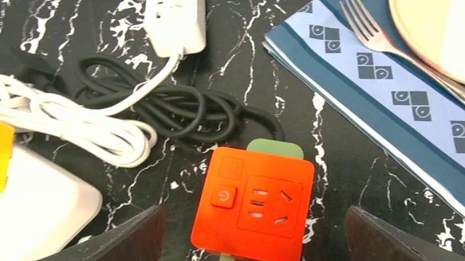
Cutting the print down the middle and keeping only the left piece, would you still have most of the yellow cube adapter?
a. yes
b. no
a. yes
Rotate the picture 90 degrees anticlockwise: which edge, bottom or top, is the white power strip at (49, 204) now closer to?
a. bottom
b. top
a. bottom
Which way should the yellow cube adapter be pushed to move it toward the middle of the photo, left or right?
a. right
b. left
a. right
